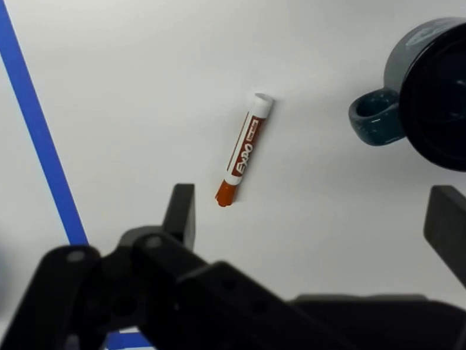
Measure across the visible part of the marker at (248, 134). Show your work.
Actual size ≈ 12.0 cm
Edge pixels: (220, 205), (265, 95)
Size in the image = √((265 - 220)² + (205 - 95)²) = 119 px
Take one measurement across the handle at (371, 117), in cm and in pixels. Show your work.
Actual size ≈ 3.7 cm
Edge pixels: (350, 121), (398, 114)
Size in the image = √((398 - 350)² + (121 - 114)²) = 49 px
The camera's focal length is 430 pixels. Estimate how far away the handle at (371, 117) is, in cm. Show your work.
Depth = focal length × actual size / size in the image = 430 × 3.7 / 49 = 32.5 cm
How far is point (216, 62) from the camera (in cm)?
40.2
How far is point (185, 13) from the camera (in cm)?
39.0
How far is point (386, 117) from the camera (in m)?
0.32
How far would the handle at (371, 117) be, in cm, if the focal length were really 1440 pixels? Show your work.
Depth = focal length × actual size / size in the image = 1440 × 3.7 / 49 = 108.7 cm
